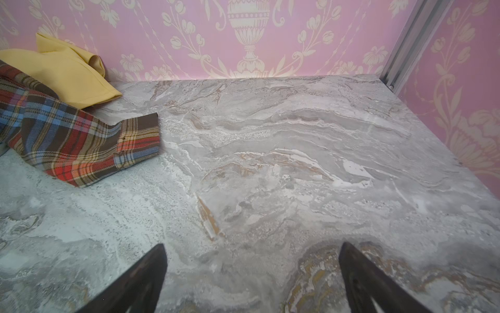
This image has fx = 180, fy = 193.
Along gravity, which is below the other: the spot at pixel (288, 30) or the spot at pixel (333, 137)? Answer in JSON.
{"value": "spot at pixel (333, 137)"}
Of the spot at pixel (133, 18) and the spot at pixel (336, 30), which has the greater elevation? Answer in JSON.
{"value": "spot at pixel (133, 18)"}
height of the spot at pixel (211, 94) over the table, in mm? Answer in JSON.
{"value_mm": 0}
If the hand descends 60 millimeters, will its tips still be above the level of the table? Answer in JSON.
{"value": true}
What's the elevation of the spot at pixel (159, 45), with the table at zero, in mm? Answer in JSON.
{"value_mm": 58}
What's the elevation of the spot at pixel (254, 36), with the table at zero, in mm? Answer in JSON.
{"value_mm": 69}
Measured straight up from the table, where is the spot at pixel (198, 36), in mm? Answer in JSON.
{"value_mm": 72}
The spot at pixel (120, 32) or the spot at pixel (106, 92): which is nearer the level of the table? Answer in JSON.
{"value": "spot at pixel (106, 92)"}
